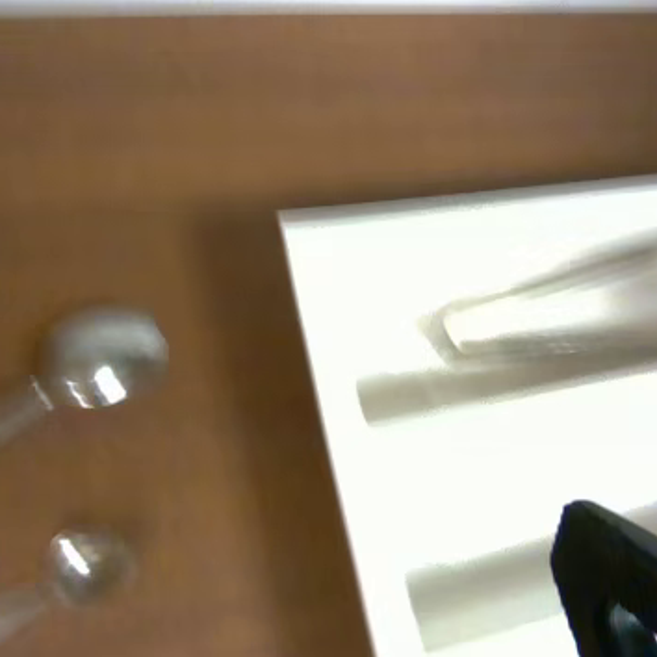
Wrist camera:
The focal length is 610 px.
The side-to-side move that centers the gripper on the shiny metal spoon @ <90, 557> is 9 centimeters left.
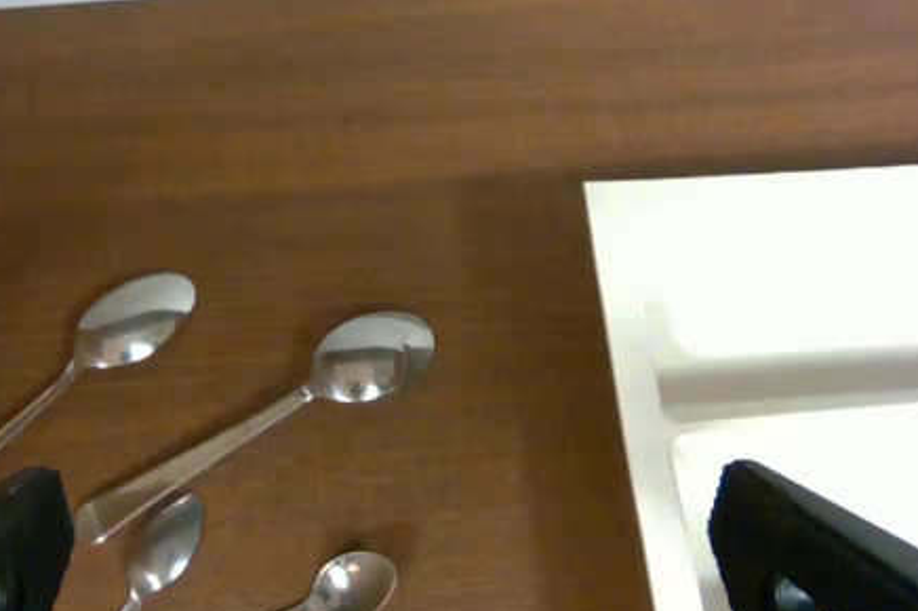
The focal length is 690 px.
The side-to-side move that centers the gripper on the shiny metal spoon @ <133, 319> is 13 centimeters left.
